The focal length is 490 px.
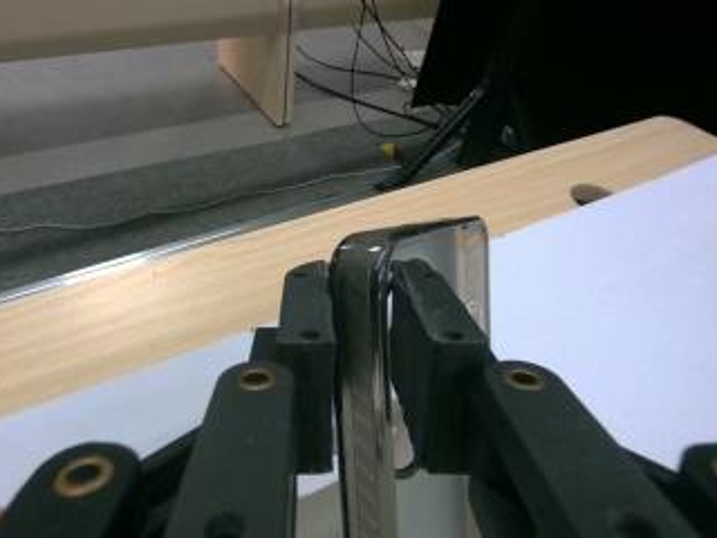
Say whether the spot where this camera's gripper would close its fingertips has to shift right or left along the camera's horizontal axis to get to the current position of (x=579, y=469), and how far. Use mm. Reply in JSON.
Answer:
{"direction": "right", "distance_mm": 23}

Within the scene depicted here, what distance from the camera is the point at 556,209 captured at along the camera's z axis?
445 mm

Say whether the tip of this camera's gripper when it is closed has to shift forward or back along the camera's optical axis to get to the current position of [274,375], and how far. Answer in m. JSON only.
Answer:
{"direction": "back", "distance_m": 0.044}

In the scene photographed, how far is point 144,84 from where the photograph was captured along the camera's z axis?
183.7 cm

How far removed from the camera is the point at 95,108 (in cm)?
166.4

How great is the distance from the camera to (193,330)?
0.294 metres

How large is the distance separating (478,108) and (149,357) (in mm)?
1402

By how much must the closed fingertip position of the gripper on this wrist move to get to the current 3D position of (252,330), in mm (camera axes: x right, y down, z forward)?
(-67, 31, 184)

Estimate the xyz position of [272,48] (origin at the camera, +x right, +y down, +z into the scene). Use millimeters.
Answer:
(-283, -720, 1564)

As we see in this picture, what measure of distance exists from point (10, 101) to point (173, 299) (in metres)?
1.841

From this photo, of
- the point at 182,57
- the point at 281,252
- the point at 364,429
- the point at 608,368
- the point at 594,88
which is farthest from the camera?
the point at 182,57

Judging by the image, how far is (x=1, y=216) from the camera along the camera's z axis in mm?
1232

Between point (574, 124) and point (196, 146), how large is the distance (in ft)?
3.746

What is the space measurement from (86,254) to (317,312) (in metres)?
1.297

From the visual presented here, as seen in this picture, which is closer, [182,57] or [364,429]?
[364,429]

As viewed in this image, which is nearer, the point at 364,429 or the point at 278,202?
the point at 364,429

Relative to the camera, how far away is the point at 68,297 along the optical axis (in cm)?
29.7

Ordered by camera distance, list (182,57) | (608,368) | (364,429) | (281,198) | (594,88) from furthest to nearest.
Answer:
(182,57)
(281,198)
(594,88)
(608,368)
(364,429)

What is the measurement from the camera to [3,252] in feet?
3.775

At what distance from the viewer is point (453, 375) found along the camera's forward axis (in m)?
0.075

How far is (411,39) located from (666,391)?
2.101 metres

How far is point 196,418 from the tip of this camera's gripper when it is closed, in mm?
155

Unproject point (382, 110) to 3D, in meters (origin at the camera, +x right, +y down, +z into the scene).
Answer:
(0.087, -0.612, 1.897)

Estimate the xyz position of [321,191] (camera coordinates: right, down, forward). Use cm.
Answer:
(-11.7, -23.8, 150.0)

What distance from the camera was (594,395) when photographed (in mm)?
282

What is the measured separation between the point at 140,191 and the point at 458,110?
0.973 m

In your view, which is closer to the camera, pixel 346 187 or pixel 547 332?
pixel 547 332
